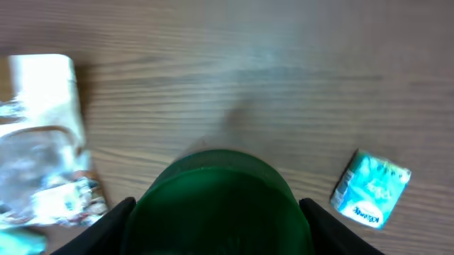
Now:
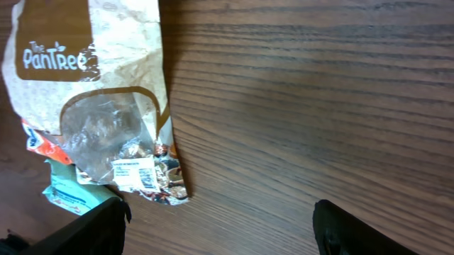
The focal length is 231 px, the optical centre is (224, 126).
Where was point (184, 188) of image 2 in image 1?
[103, 204]
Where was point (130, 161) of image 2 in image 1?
[51, 191]
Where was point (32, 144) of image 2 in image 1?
out of view
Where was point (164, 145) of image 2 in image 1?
[81, 171]
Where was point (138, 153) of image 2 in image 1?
[58, 182]
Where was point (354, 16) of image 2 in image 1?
[191, 67]
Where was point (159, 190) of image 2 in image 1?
[81, 211]
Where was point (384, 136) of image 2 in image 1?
[227, 133]
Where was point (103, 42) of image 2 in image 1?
[25, 95]
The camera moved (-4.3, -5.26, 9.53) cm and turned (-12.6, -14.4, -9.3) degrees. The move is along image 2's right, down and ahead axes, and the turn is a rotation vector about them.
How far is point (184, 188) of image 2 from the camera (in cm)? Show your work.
Match in image 1: (103, 204)
Lens distortion: small
Corrected for the turn = (103, 204) rotated by (12.6, 14.4, 9.3) degrees = (167, 133)
Disparity in y = 133 − 188 = -55 px
Pixels from centre = 133 − 126 = 7 px
Depth = (focal length × move down − pixels from centre × move ahead) / disparity = (231 × (-5.26) − 7 × 9.53) / (-55) = (-1215.06 − 66.71) / (-55) = -1281.77 / (-55) = 23.3 cm
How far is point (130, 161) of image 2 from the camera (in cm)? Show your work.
Match in image 1: (51, 191)
Lens distortion: small
Corrected for the turn = (51, 191) rotated by (12.6, 14.4, 9.3) degrees = (128, 114)
Disparity in y = 114 − 161 = -47 px
Pixels from centre = 114 − 126 = -12 px
Depth = (focal length × move down − pixels from centre × move ahead) / disparity = (231 × (-5.26) − (-12) × 9.53) / (-47) = (-1215.06 − (-114.36)) / (-47) = -1100.7 / (-47) = 23.4 cm
